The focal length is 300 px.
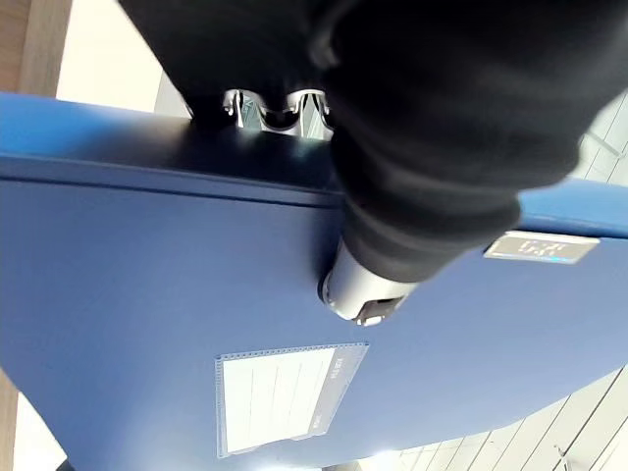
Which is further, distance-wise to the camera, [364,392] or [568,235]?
[364,392]

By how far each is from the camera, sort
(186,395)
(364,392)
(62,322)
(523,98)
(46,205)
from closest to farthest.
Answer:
(523,98) < (46,205) < (62,322) < (186,395) < (364,392)

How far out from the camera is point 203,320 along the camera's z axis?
11.2cm

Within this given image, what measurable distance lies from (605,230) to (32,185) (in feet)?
0.594

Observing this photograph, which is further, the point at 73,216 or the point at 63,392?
the point at 63,392

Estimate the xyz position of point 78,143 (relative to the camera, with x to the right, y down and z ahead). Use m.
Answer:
(-0.062, -0.026, 0.075)

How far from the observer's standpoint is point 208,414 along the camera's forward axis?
0.539 feet

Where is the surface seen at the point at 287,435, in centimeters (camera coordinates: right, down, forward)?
(-2.5, 13.1, 20.5)

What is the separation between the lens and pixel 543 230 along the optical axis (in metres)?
0.105

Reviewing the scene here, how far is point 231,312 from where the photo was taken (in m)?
0.112

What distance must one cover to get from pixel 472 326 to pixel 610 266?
0.060 m

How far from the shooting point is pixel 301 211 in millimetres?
86

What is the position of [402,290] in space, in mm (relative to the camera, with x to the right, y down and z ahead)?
(22, 13, 83)

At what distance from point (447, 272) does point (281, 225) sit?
0.064 metres

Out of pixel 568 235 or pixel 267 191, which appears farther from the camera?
pixel 568 235

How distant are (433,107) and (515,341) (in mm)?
163

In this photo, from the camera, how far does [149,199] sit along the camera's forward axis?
7.8 cm

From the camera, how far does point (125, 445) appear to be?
17.3 centimetres

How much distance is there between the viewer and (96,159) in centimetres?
7.3

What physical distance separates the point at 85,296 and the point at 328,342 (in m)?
0.091

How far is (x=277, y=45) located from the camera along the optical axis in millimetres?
60

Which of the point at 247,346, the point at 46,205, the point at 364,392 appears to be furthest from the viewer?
the point at 364,392
